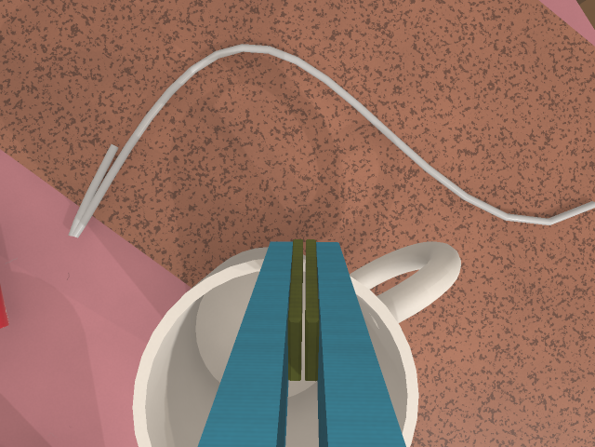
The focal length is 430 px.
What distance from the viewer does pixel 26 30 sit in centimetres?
19.4

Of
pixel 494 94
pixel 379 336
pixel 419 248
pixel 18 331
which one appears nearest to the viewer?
pixel 379 336

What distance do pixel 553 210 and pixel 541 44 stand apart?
8.4 cm

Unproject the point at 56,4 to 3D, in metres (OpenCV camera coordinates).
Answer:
(-0.109, -0.099, 0.195)

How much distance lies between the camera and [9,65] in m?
0.19

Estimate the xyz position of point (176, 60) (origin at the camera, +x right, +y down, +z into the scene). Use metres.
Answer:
(-0.056, -0.075, 0.200)

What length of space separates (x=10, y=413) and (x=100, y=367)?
0.04 m

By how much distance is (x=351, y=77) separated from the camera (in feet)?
0.68

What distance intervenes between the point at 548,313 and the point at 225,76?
7.63 inches

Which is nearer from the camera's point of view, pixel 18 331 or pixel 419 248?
pixel 419 248

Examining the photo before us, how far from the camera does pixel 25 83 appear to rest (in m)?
0.19

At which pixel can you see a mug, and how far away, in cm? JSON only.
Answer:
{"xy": [210, 337], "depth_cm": 19.4}

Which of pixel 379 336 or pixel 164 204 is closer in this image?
pixel 379 336

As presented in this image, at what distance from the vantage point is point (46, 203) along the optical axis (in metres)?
0.20

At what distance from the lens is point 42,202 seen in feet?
0.64

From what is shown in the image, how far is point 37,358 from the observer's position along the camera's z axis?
0.633 feet

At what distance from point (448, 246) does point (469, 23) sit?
0.430 feet

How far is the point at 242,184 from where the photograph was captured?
201 millimetres
